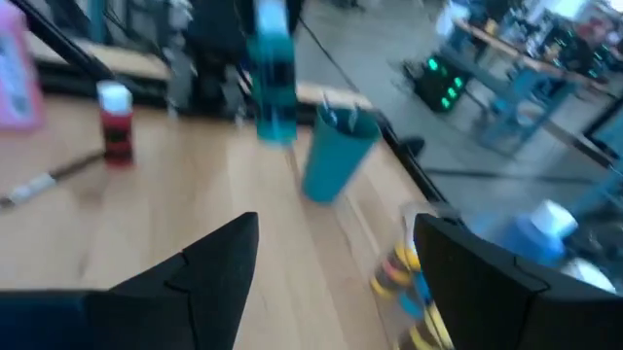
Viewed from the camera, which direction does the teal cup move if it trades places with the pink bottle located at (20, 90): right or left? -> Left.
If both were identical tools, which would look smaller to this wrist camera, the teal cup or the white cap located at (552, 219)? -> The teal cup.
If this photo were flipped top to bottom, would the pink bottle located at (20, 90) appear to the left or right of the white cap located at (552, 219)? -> Left.
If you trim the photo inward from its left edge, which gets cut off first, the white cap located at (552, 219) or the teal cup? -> The teal cup.
